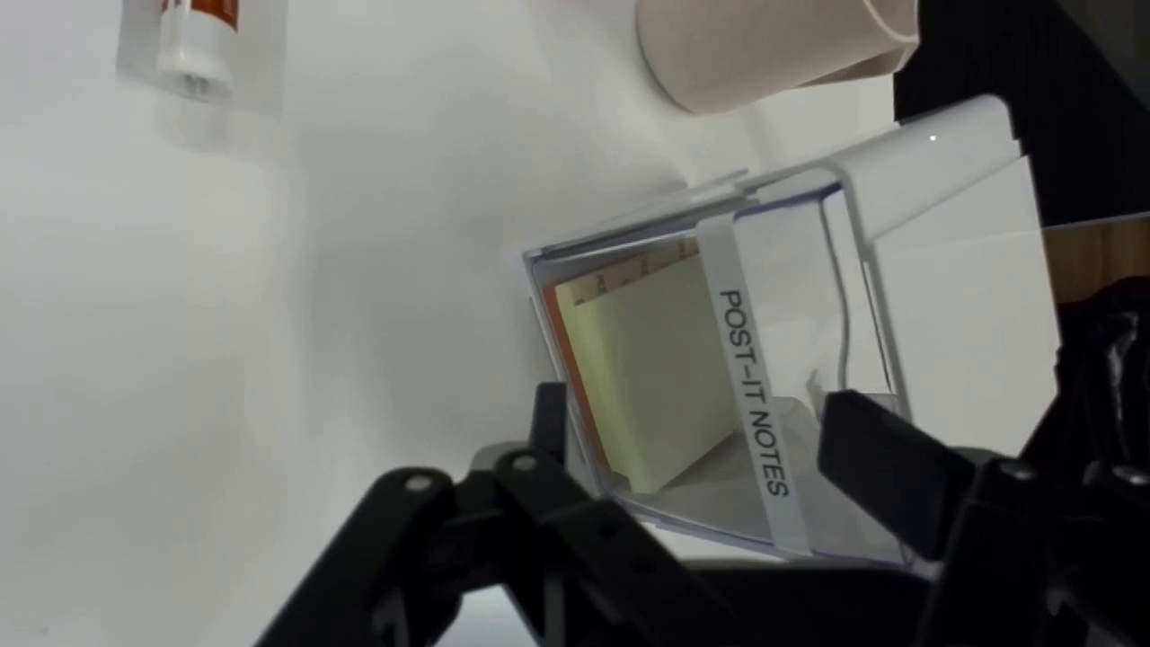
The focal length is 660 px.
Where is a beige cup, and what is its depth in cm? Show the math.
Pixel: (732, 50)
Edges: (645, 56), (909, 56)
Span in the image = 909 − 645 = 264 px
Physical span ≈ 11.2 cm
Depth = focal length × physical span ÷ span in the image = 660 × 11.2 ÷ 264 = 28.0 cm
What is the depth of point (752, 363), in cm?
16.4
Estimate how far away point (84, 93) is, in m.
0.171
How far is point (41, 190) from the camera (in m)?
0.165
